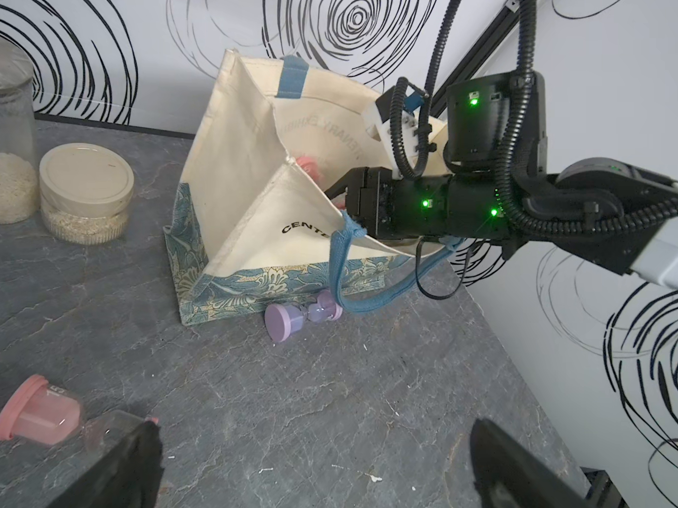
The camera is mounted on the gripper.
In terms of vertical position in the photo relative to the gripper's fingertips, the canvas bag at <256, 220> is further up.
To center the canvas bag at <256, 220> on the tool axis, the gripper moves 4.8 cm left and 2.2 cm down.
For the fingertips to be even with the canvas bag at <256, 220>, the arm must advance 19.4 cm.
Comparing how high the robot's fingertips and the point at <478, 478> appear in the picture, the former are higher.
